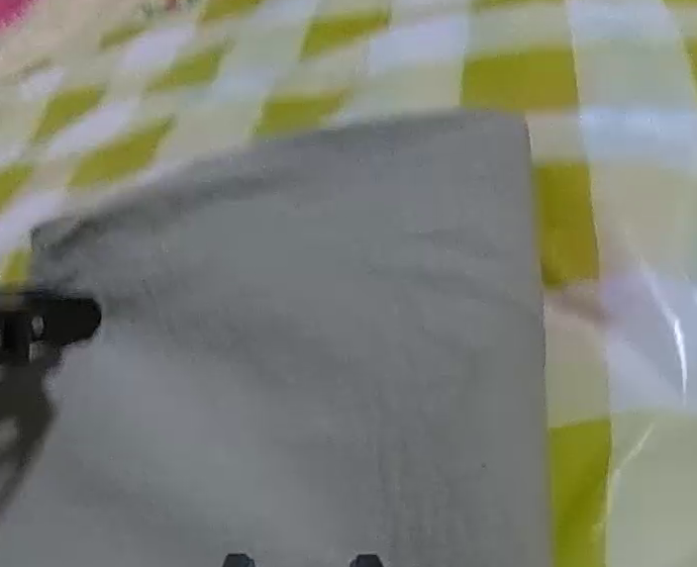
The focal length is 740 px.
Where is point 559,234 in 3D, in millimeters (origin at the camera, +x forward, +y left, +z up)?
(255, -73, 18)

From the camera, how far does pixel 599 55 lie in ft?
1.124

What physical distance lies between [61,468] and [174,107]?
0.306 meters

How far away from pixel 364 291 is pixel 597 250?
9.3 cm

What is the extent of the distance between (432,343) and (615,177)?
0.131 m

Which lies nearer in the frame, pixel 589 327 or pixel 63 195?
pixel 589 327

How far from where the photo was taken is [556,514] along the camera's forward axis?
0.558 feet

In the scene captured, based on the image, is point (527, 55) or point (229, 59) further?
point (229, 59)

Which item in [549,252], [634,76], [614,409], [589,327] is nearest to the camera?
[614,409]

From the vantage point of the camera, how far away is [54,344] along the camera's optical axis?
0.699 feet

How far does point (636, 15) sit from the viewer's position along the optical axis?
365 mm

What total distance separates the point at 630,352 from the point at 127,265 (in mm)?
156

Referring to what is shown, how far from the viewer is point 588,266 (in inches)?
9.46

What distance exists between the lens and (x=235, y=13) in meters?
0.553

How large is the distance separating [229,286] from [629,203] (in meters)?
0.145

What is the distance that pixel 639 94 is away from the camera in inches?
12.17

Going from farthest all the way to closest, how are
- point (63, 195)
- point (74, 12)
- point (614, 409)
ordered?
1. point (74, 12)
2. point (63, 195)
3. point (614, 409)

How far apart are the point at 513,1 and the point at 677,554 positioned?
0.342 metres

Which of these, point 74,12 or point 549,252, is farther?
point 74,12

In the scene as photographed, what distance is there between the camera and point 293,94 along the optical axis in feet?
1.322

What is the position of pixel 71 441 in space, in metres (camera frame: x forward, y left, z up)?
(0.191, 0.075, -0.042)

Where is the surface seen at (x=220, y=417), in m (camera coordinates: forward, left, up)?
(0.186, 0.032, -0.034)

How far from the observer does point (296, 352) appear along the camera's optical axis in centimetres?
19.1
